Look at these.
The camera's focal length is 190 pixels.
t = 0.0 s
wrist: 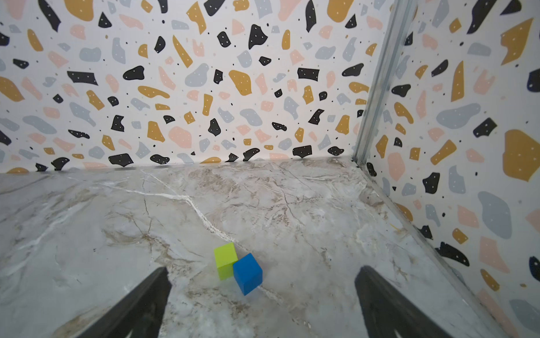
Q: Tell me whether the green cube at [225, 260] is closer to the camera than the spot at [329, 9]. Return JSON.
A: {"result": true}
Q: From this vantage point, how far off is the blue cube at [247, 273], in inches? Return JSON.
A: {"result_in": 10.0}
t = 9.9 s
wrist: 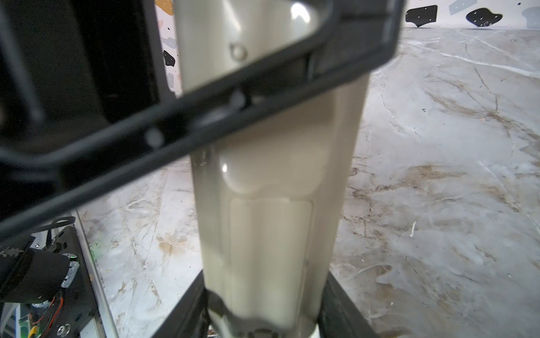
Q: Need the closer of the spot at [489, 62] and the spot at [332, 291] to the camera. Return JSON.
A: {"result": "spot at [332, 291]"}
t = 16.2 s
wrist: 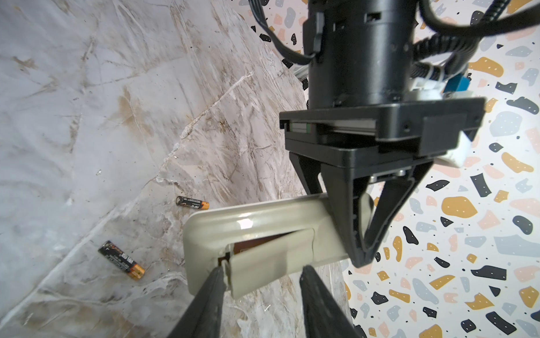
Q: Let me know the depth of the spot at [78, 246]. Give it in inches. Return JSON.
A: {"result_in": 6.1}
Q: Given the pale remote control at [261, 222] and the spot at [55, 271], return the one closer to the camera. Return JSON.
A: {"result": "pale remote control at [261, 222]"}
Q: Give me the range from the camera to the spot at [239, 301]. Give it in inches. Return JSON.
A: {"result_in": 10.8}
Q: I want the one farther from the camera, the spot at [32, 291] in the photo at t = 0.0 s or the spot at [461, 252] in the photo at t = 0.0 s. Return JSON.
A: {"result": "spot at [461, 252] in the photo at t = 0.0 s"}
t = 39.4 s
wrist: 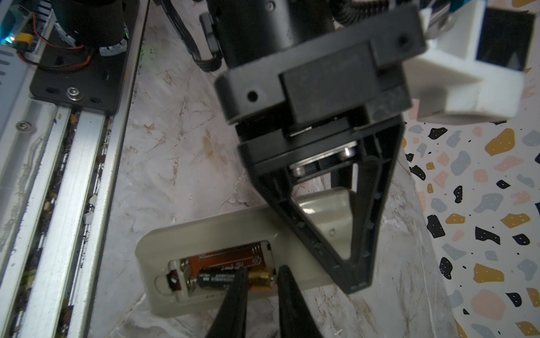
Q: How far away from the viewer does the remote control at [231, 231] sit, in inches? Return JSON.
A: {"result_in": 4.1}
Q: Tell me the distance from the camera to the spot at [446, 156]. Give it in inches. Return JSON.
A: {"result_in": 22.3}
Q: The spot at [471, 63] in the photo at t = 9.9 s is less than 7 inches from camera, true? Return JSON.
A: {"result": false}
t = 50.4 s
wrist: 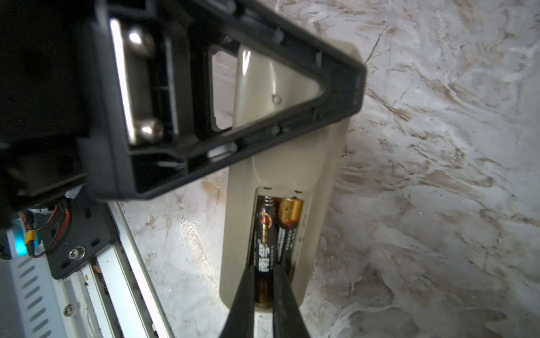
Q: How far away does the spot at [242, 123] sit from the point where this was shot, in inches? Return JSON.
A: {"result_in": 2.9}
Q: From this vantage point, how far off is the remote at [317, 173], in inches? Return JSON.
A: {"result_in": 3.2}
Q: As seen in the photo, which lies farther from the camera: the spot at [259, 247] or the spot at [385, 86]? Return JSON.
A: {"result": "spot at [385, 86]"}
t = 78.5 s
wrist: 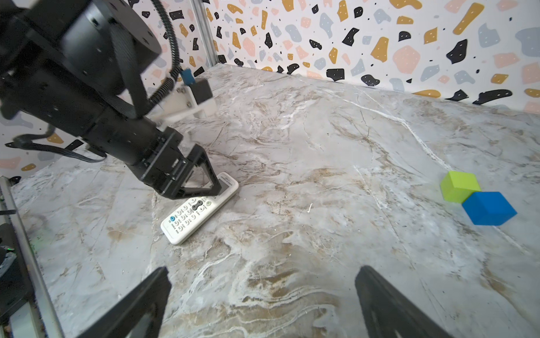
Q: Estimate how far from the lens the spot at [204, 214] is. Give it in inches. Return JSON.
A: {"result_in": 11.9}
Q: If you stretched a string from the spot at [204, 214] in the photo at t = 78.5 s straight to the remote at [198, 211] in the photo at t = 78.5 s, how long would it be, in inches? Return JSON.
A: {"result_in": 0.5}
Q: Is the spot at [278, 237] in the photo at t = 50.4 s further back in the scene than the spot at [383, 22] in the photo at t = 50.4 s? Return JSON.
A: {"result": false}
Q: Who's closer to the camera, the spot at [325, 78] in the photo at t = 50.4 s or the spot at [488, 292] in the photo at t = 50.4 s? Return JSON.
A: {"result": "spot at [325, 78] in the photo at t = 50.4 s"}
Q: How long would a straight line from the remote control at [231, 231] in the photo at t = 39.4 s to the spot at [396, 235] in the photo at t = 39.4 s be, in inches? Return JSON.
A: {"result_in": 19.2}
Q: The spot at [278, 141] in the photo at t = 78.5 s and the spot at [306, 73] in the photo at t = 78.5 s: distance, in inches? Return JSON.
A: {"result_in": 13.6}
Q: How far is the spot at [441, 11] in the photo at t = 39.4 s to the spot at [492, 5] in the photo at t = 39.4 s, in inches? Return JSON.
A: {"result_in": 0.8}
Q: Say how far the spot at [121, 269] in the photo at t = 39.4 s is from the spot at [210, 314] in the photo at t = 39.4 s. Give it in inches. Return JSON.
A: {"result_in": 4.2}
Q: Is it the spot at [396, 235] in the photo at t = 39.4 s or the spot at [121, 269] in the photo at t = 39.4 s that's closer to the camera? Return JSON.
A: {"result": "spot at [121, 269] in the photo at t = 39.4 s"}
